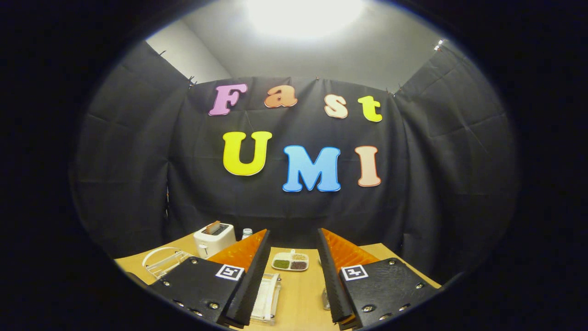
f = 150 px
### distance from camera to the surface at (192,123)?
85.2 cm.

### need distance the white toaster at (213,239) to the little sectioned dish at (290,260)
33.2 cm.

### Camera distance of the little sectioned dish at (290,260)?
53.8 cm.

